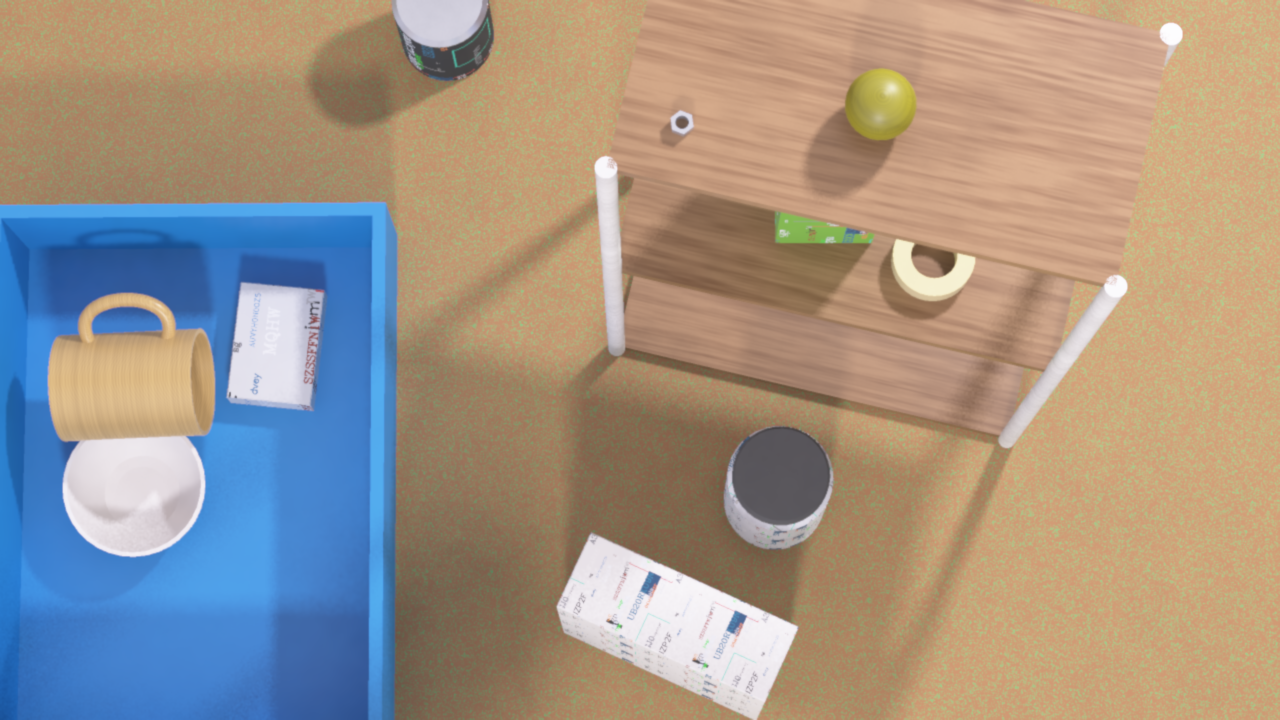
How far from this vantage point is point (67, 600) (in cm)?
257.5

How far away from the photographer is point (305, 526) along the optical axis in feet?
8.479

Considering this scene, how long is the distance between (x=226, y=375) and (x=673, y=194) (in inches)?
18.65

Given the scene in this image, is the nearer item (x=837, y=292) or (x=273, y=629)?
(x=837, y=292)

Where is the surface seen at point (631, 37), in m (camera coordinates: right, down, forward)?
(-0.007, -0.257, 2.654)

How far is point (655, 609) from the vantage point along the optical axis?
2.369 metres

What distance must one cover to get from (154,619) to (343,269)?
310 mm

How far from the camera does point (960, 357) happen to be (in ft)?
8.522

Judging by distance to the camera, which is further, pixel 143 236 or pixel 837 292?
pixel 143 236

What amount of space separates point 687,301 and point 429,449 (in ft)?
0.763

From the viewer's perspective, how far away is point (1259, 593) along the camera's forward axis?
2.576 metres

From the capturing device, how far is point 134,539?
8.432ft

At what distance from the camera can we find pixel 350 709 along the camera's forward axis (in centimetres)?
256.0

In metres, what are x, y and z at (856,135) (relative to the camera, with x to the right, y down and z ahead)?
(0.130, -0.135, 2.003)

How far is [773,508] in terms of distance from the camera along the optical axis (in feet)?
8.012

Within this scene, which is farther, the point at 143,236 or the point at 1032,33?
the point at 143,236

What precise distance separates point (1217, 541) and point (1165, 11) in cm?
42.7

